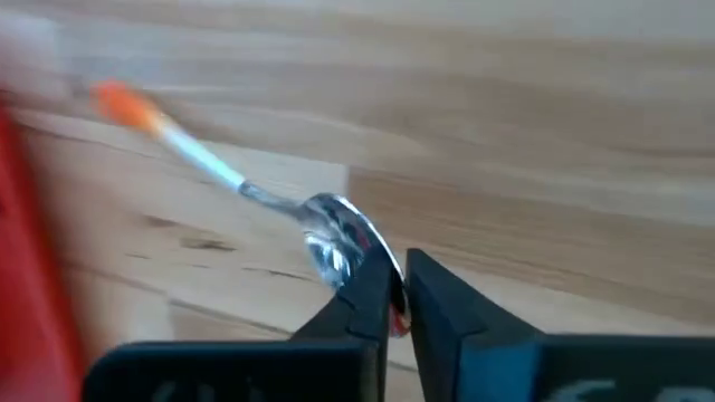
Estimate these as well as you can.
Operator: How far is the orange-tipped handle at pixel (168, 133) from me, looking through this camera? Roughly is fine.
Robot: roughly 16 cm
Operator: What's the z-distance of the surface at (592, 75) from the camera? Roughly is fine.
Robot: roughly 11 cm
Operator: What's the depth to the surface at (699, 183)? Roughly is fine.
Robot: roughly 11 cm
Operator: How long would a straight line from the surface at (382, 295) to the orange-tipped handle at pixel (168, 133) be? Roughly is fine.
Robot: roughly 14 cm
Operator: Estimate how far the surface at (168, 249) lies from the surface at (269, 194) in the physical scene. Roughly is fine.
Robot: roughly 8 cm
